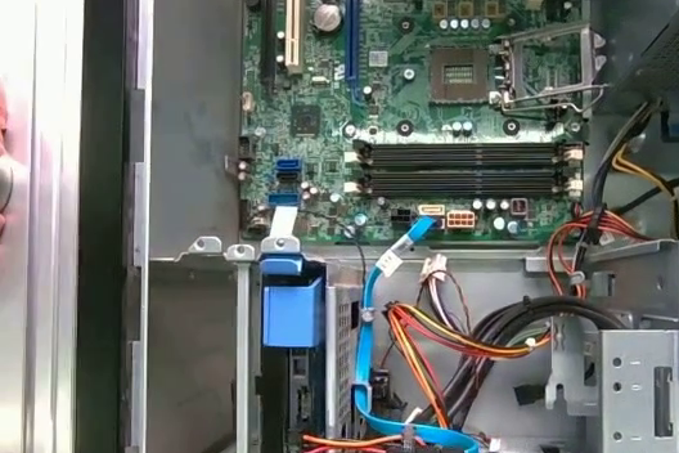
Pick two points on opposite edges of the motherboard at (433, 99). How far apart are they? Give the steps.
Actual size ≈ 25.0 cm
Edges: (242, 99), (596, 99)
Size in the image = 596 - 242 = 354 px
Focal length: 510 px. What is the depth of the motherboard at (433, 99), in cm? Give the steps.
Distance = focal length × actual size / size in the image = 510 × 25.0 / 354 = 36.0 cm
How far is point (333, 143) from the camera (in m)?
0.368
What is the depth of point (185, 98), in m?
0.303
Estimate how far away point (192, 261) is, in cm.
24.4
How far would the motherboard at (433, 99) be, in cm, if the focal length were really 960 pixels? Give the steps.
Distance = focal length × actual size / size in the image = 960 × 25.0 / 354 = 67.8 cm
